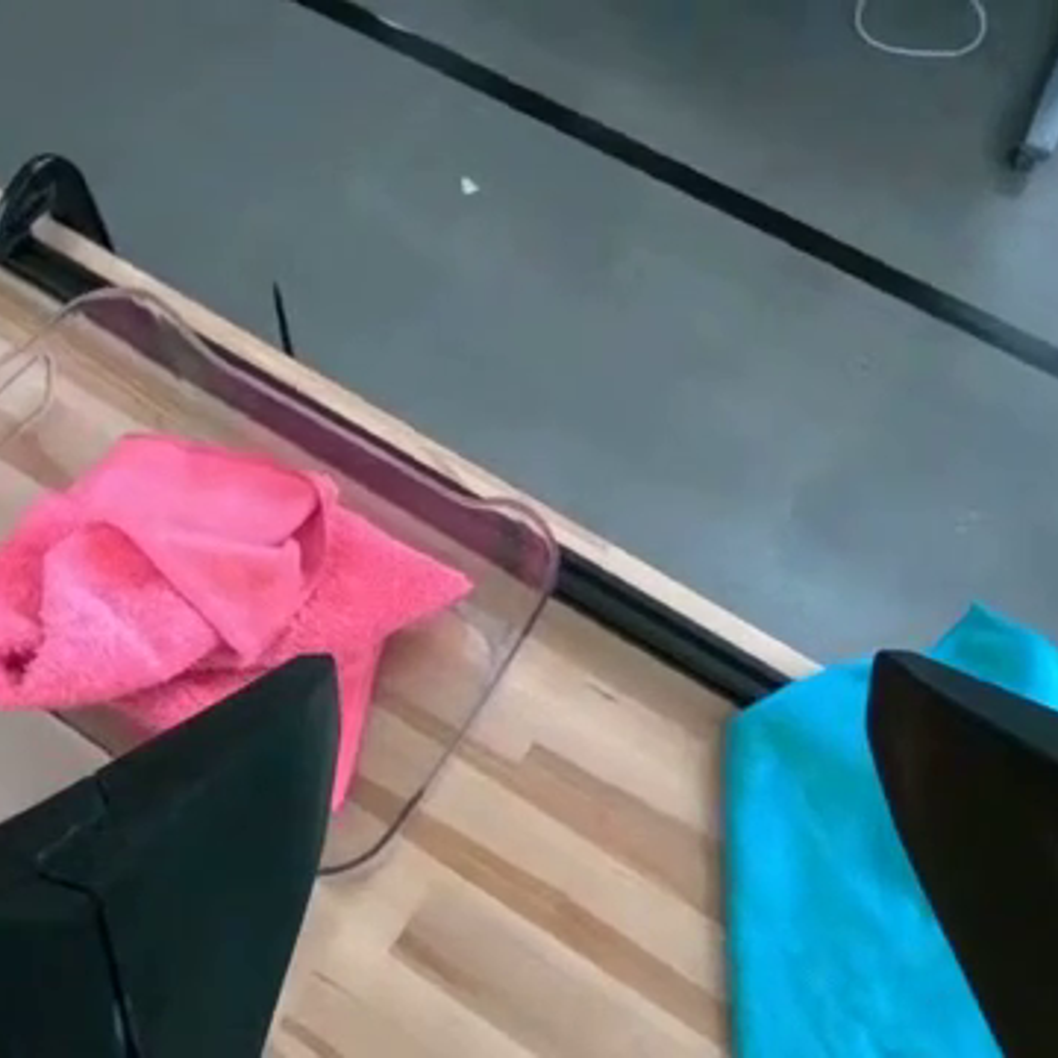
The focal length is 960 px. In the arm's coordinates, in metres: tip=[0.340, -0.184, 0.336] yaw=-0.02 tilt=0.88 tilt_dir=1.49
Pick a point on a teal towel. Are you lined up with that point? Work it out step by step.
Teal towel: at (844, 968)
Going straight down, the gripper lands at: (492, 973)
Error right in the picture ≈ 0.155 m
Error up in the picture ≈ 0.002 m
Picture right, in the arm's axes = (cos(yaw), sin(yaw)) = (cos(-0.02), sin(-0.02)) = (1.000, -0.020)
Picture up, in the arm's axes = (-sin(yaw), cos(yaw)) = (0.020, 1.000)
Move = error right × picture right + error up × picture up = 0.155 × (1.000, -0.020) + 0.002 × (0.020, 1.000) = (0.155, -0.001) m
Target = tip + move = (0.340, -0.184) + (0.155, -0.001) = (0.495, -0.185) m
Length of the move = √(0.155² + (-0.001)²) = 0.155 m
Lined up (within 0.02 m)? 0.155 ≥ 0.02, so no
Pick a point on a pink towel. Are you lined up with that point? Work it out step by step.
Pink towel: at (192, 571)
Going straight down, the gripper lands at: (492, 973)
Error right in the picture ≈ -0.135 m
Error up in the picture ≈ 0.151 m
Picture right, in the arm's axes = (cos(yaw), sin(yaw)) = (cos(-0.02), sin(-0.02)) = (1.000, -0.020)
Picture up, in the arm's axes = (-sin(yaw), cos(yaw)) = (0.020, 1.000)
Move = error right × picture right + error up × picture up = -0.135 × (1.000, -0.020) + 0.151 × (0.020, 1.000) = (-0.132, 0.154) m
Target = tip + move = (0.340, -0.184) + (-0.132, 0.154) = (0.208, -0.030) m
Length of the move = √((-0.132)² + 0.154²) = 0.203 m
Lined up (within 0.02 m)? 0.203 ≥ 0.02, so no
